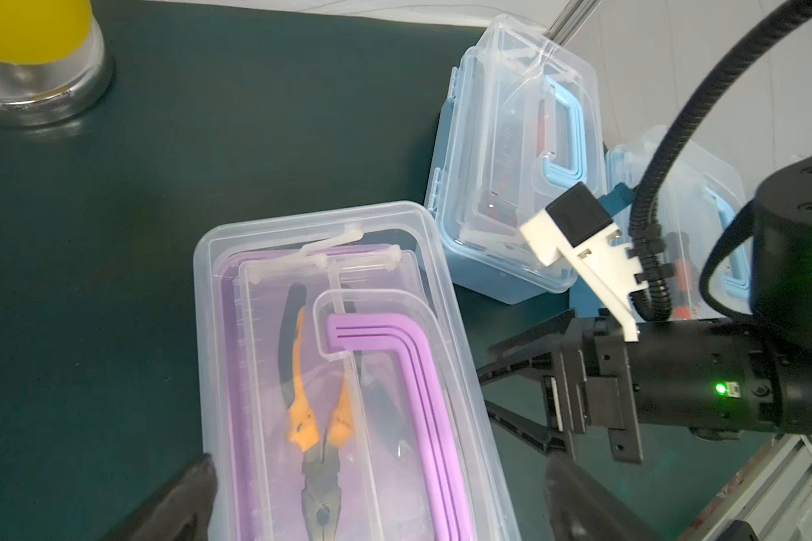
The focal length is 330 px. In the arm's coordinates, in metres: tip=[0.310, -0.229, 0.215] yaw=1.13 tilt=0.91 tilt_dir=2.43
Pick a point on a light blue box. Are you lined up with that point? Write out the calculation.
Light blue box: pixel (489, 169)
Going straight down, the gripper lands at: (302, 452)
Error right in the image ≈ 0.131 m
Error up in the image ≈ 0.213 m
Image right, in the arm's axes = (cos(yaw), sin(yaw)) = (cos(1.13), sin(1.13)) = (0.427, 0.904)
Image up, in the arm's axes = (-sin(yaw), cos(yaw)) = (-0.904, 0.427)
Move = error right * image right + error up * image up = 0.131 * (0.427, 0.904) + 0.213 * (-0.904, 0.427) = (-0.137, 0.209) m
Target = tip + move = (0.310, -0.229) + (-0.137, 0.209) = (0.173, -0.020) m
Length of the move = sqrt((-0.137)^2 + 0.209^2) = 0.250 m
Lined up (within 0.02 m)? 0.250 >= 0.02, so no
